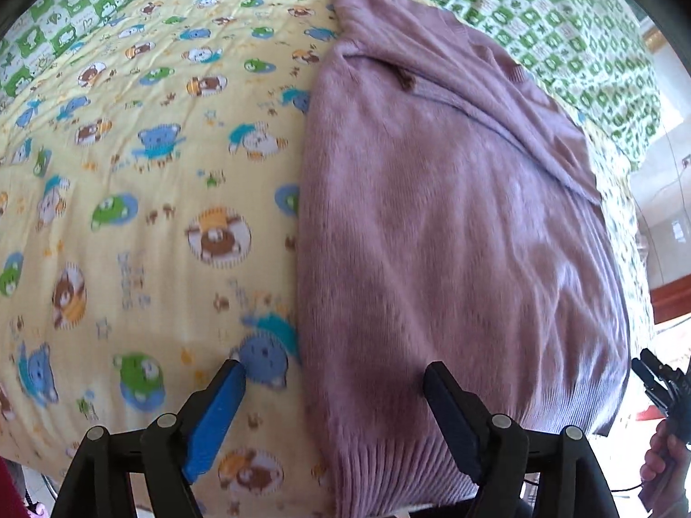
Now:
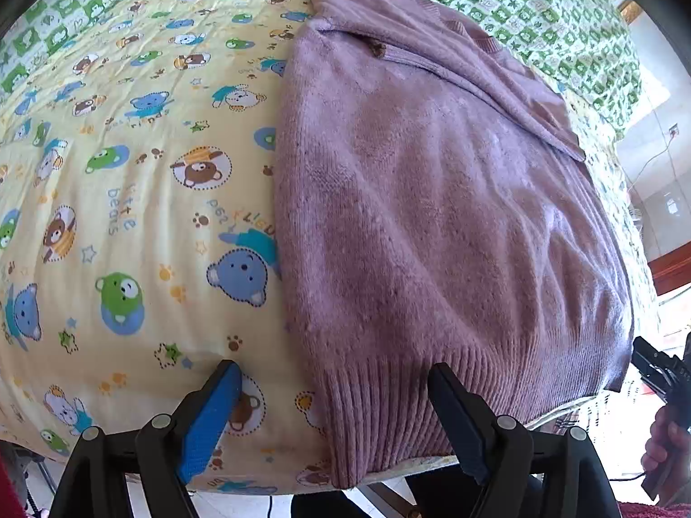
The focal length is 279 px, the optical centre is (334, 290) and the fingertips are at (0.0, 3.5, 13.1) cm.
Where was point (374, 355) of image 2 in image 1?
[383, 438]
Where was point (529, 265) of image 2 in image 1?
[536, 341]
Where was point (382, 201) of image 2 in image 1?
[405, 287]
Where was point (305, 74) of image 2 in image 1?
[331, 119]
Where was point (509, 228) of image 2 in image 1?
[522, 304]
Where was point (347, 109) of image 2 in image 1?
[375, 164]
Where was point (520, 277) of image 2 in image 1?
[525, 353]
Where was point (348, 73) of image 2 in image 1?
[376, 115]
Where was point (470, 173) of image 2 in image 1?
[492, 240]
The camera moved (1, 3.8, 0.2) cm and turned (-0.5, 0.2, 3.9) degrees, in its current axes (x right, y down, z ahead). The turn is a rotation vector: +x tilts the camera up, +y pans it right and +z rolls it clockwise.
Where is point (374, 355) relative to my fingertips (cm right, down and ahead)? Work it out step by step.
Match in image 1: (383, 438)
Lens distortion: too large to triangulate
Estimated depth ≈ 11.3 cm
Right of the camera = (x − centre x) × depth / focal length = (374 − 334) × 11.3 / 279 = 1.6 cm
Down from the camera = (y − centre y) × depth / focal length = (355 − 290) × 11.3 / 279 = 2.6 cm
From the fingertips = (right, down, depth) − fingertips = (1.6, 2.6, 11.3) − (0.0, 3.5, 13.1) = (1.6, -0.9, -1.8) cm
Would the fingertips close on that exact spot? maybe
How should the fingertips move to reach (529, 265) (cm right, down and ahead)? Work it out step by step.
Match in image 1: (536, 341)
Lens distortion: too large to triangulate
Estimated depth ≈ 14.5 cm
Right of the camera ≈ 12.4 cm
Down from the camera ≈ -1.6 cm
From the fingertips = (right, down, depth) − fingertips = (12.4, -1.6, 14.5) − (0.0, 3.5, 13.1) = (12.4, -5.1, 1.4) cm
Would the fingertips close on that exact spot? no
